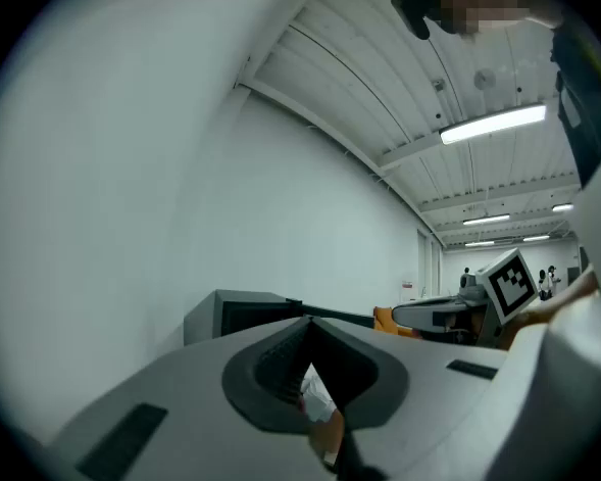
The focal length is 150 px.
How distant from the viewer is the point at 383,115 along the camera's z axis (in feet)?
4.315

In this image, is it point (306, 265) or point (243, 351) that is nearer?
point (243, 351)

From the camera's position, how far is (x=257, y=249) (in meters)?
1.051

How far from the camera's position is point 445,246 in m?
5.153

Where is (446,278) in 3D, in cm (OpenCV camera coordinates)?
(610.0, 157.2, 483.5)

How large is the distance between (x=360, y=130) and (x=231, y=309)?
2.164 m

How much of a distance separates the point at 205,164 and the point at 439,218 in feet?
16.720

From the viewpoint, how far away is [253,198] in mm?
1069

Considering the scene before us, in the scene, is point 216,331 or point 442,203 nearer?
point 216,331

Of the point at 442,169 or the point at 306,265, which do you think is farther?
the point at 442,169

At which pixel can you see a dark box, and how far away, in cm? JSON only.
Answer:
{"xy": [238, 316], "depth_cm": 63.0}

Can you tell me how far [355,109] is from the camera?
51.84 inches

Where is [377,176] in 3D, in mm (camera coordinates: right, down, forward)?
(1204, -1029, 2183)

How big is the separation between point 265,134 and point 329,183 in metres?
0.774

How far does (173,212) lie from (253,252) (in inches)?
21.63

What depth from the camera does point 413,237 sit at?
2.976m

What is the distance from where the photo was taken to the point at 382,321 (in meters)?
1.631

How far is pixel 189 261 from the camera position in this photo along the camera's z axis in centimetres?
75.6
